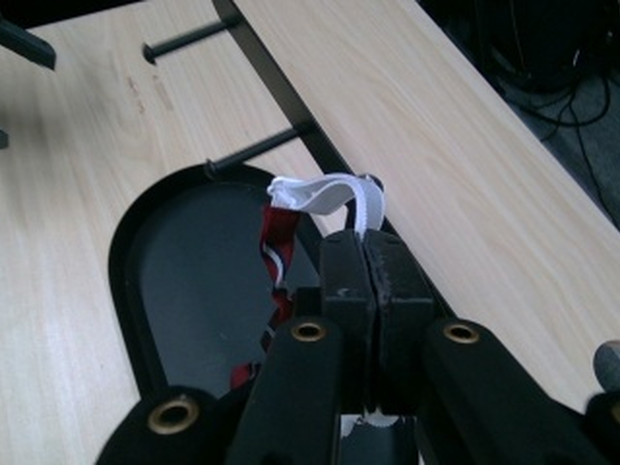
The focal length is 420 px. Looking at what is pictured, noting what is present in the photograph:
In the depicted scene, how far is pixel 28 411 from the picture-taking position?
0.287 meters

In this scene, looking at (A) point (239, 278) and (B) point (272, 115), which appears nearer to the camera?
(A) point (239, 278)

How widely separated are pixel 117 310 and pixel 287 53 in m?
0.307

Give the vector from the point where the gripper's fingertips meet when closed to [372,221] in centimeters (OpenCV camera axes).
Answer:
(0.8, -1.0, 1.1)

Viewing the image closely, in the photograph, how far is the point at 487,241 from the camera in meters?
0.354

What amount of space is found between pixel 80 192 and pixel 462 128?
355mm

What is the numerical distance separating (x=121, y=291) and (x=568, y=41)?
134.6 cm

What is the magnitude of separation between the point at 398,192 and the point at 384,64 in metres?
0.156

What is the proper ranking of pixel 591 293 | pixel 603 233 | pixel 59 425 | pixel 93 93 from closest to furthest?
1. pixel 59 425
2. pixel 591 293
3. pixel 603 233
4. pixel 93 93

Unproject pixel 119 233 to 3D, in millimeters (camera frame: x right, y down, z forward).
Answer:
(-144, 1, 321)

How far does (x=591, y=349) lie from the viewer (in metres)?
0.315

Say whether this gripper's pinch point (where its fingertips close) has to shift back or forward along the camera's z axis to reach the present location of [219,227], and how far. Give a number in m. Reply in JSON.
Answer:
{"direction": "forward", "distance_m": 0.237}

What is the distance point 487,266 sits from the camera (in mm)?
343

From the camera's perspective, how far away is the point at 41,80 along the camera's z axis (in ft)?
1.379

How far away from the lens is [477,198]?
14.65 inches

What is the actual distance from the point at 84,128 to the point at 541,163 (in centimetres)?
43.0

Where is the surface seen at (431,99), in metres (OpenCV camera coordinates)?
(0.122, -0.134, 0.423)

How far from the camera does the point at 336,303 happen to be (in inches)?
3.01

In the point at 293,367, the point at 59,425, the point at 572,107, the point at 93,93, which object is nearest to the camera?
the point at 293,367

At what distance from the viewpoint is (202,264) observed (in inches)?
13.18

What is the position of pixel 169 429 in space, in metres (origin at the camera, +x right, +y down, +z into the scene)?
(-0.018, 0.025, 0.054)

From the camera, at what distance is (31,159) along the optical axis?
379 mm

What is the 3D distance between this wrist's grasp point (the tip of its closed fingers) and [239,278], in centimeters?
22.9

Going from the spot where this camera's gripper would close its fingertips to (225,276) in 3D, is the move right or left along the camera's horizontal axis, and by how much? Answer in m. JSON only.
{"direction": "left", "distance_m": 0.076}

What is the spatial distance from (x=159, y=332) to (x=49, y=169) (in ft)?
0.617

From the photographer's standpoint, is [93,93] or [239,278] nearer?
[239,278]
